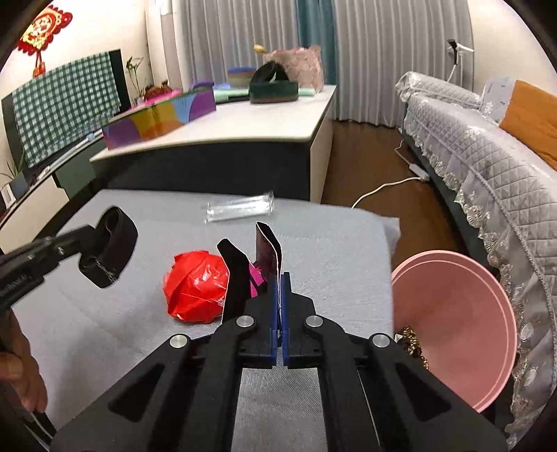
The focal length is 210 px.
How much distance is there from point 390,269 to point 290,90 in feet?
1.691

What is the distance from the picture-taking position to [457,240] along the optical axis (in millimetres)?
610

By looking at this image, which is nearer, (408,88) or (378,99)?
(408,88)

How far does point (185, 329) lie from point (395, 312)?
0.331 meters

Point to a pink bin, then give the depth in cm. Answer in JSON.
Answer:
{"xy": [452, 313], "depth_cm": 27.4}

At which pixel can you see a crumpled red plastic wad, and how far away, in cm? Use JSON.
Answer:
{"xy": [196, 284], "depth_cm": 18.4}

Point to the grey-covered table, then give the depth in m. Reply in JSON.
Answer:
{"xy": [331, 243], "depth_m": 0.250}

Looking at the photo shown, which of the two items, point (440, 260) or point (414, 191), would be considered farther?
point (414, 191)

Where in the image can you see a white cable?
(384,185)

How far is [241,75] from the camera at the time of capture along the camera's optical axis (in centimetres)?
66.3

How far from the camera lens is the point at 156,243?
0.274 meters

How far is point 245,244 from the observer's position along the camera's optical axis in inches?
10.24

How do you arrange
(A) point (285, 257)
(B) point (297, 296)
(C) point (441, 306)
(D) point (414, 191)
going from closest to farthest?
(B) point (297, 296), (A) point (285, 257), (C) point (441, 306), (D) point (414, 191)

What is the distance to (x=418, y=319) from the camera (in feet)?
1.096

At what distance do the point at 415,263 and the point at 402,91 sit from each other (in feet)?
4.805

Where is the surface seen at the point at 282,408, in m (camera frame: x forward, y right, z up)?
(0.122, 0.003, -0.140)

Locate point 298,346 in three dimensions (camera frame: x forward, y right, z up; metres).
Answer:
(0.069, 0.007, -0.043)

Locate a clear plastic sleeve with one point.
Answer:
(240,208)

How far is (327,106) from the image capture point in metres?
0.499

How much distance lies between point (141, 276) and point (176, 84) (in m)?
2.048

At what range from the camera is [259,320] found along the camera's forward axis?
0.083 meters

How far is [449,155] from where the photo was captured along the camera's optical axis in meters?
0.625
